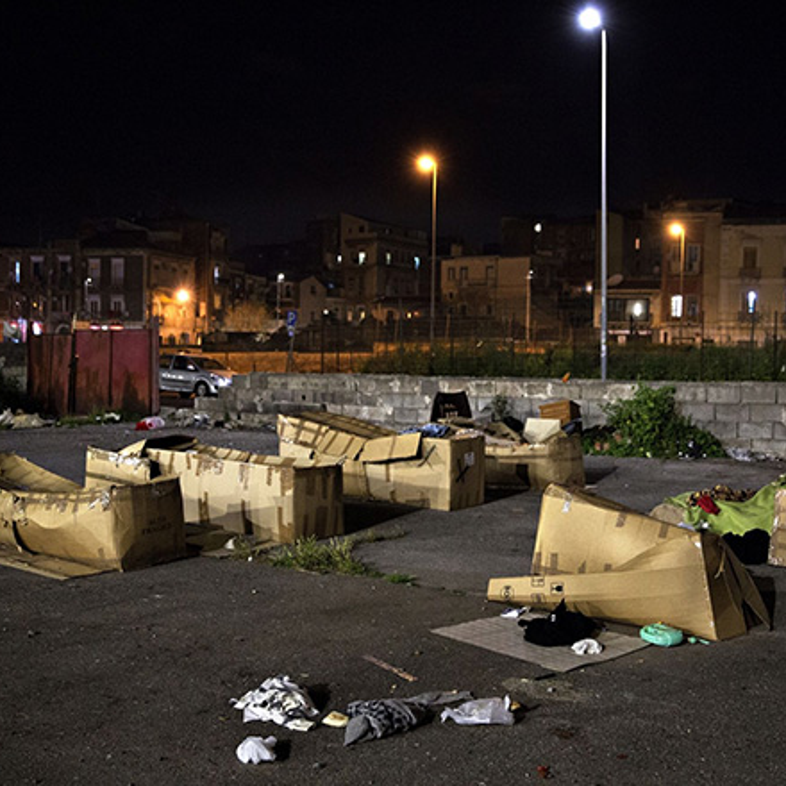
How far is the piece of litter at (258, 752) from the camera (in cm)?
383.0
